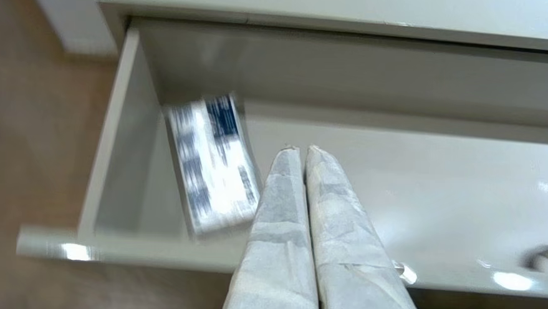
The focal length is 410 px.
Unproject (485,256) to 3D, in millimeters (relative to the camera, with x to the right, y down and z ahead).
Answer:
(299, 144, 569)

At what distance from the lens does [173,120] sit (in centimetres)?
60.6

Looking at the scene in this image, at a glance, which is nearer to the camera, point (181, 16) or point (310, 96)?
point (181, 16)

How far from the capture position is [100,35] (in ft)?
3.58

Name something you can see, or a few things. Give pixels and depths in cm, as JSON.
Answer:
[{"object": "tissue pack", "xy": [212, 163], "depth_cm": 56.7}]

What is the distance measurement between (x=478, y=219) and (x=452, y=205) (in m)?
0.04

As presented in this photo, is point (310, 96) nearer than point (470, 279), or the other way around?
point (470, 279)

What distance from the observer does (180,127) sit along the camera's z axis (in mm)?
595

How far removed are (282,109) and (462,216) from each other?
311 millimetres

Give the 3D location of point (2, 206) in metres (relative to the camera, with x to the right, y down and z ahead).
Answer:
(-0.652, 0.126, 0.969)

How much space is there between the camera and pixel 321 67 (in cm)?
56.2

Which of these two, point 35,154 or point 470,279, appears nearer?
point 470,279

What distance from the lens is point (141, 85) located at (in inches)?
20.97

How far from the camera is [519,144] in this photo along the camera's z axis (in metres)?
0.65

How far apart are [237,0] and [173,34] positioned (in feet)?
0.31

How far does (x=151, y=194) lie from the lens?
22.88 inches

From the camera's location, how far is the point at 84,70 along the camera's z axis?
1149 mm

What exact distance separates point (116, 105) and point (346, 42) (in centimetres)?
28.1
